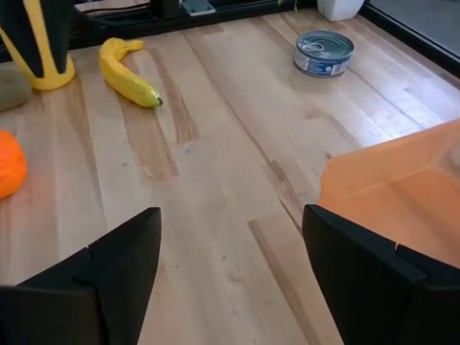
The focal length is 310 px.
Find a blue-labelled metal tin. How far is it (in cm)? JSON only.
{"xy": [324, 48], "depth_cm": 46.7}
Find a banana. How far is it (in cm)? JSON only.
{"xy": [128, 84], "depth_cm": 41.9}
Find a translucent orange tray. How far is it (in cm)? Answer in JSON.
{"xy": [423, 187], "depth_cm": 33.3}
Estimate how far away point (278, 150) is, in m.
0.372
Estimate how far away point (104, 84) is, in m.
0.463
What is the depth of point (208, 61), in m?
0.500
